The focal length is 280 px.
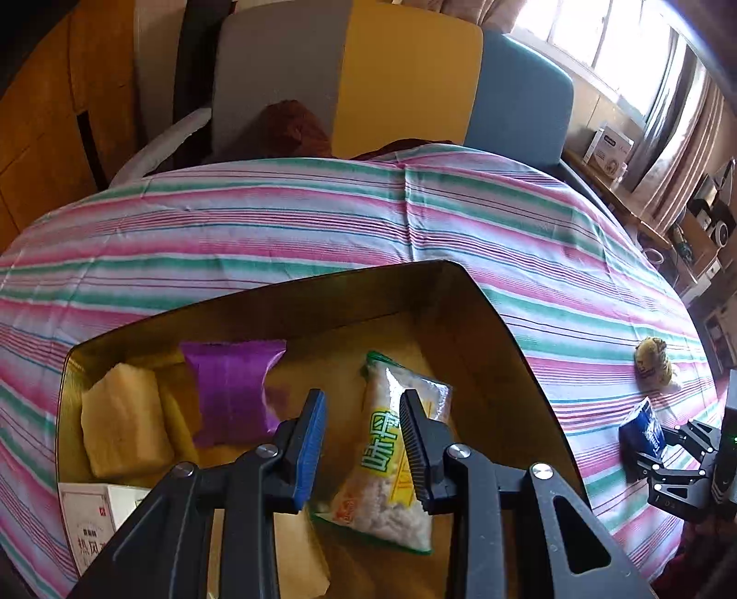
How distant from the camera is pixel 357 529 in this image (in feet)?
0.34

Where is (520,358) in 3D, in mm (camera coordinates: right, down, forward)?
(87, 20, 138)

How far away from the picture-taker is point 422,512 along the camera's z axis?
10.8 centimetres

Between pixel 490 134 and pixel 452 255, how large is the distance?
68.6 centimetres

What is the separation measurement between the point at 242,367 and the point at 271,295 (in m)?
0.04

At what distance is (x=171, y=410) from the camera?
14.4 cm

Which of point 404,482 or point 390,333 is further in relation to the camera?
point 390,333

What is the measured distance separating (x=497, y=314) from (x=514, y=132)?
2.734ft

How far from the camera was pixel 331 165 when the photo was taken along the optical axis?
31.1cm

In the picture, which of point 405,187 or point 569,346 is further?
point 405,187

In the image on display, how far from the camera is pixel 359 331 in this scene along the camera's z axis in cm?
19.3

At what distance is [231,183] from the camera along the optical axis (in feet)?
0.91

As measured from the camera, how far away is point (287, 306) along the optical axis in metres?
0.16

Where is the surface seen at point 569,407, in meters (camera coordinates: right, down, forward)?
(0.175, 0.072, 0.186)

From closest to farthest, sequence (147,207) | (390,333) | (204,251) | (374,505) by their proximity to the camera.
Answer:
(374,505), (390,333), (204,251), (147,207)

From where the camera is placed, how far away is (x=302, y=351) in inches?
7.12

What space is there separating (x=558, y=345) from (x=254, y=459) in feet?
0.86

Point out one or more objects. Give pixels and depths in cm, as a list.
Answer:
- snack bag [392, 461]: 12.0 cm
- box [488, 314]: 15.7 cm
